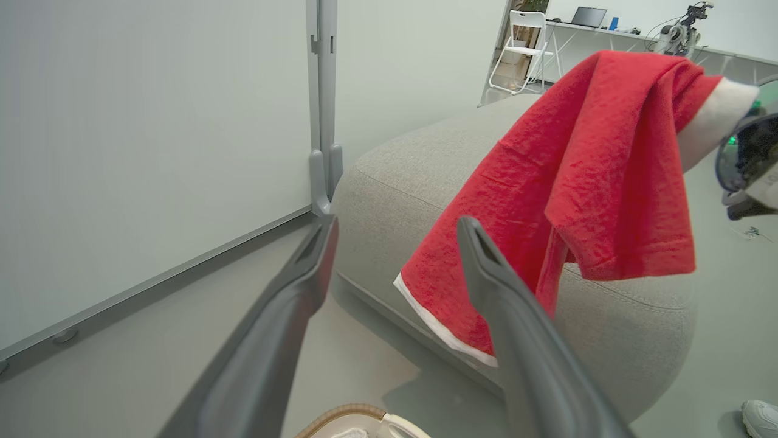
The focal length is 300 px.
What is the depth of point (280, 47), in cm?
58.0
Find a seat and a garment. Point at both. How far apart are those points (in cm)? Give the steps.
Seat: at (523, 19), depth ≈ 263.4 cm
Garment: at (574, 192), depth ≈ 16.3 cm
Offset across the image ≈ 205.5 cm
Depth offset = 263.4 − 16.3 = 247.1 cm
Distance = √(offset across the image² + depth offset²) = √(205.5² + 247.1²) = 321.4 cm
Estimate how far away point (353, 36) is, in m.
0.705
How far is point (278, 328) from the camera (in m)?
0.066
